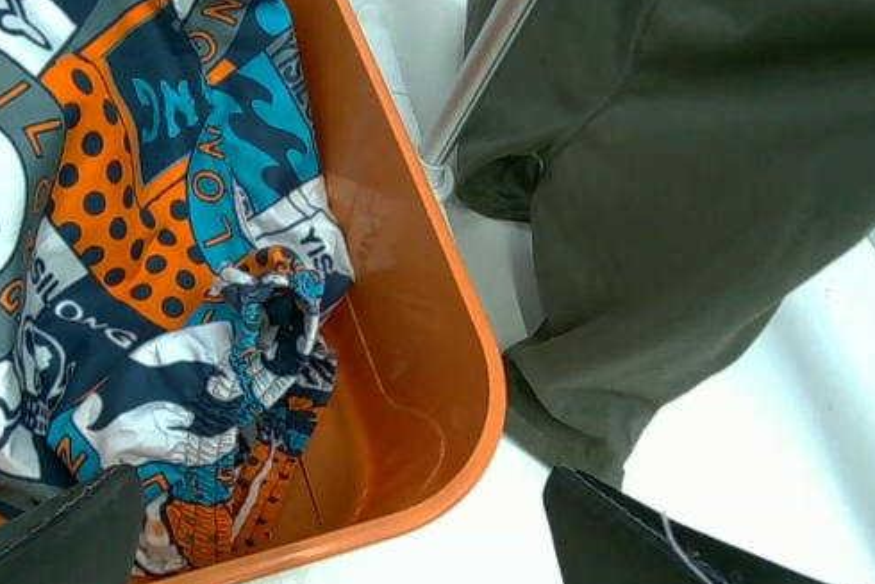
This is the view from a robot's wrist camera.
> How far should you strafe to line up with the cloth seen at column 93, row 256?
My estimate is 13.9 centimetres left.
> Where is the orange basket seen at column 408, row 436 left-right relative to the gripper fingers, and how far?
3.0 centimetres right, approximately.
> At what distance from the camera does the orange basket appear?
The camera is 38.7 centimetres from the orange basket.
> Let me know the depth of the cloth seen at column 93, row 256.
Close to 36.8 centimetres.
